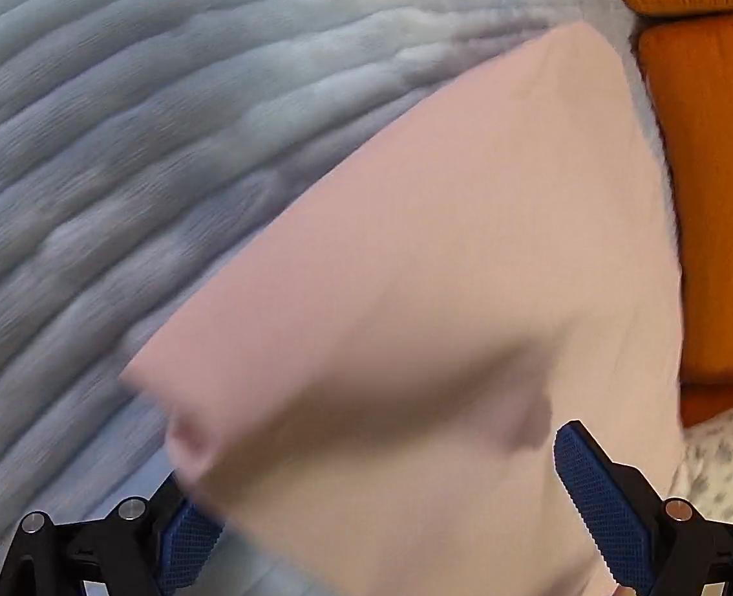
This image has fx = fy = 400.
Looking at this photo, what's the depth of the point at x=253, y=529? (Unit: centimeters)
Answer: 8.4 centimeters
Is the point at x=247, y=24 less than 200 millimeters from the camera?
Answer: Yes
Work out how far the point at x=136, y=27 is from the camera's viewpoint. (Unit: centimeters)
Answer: 7.8 centimeters
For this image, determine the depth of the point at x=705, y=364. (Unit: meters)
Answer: 0.451 meters
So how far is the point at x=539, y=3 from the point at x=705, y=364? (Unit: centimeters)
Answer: 57.4 centimeters
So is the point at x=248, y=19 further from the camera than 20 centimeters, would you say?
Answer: No
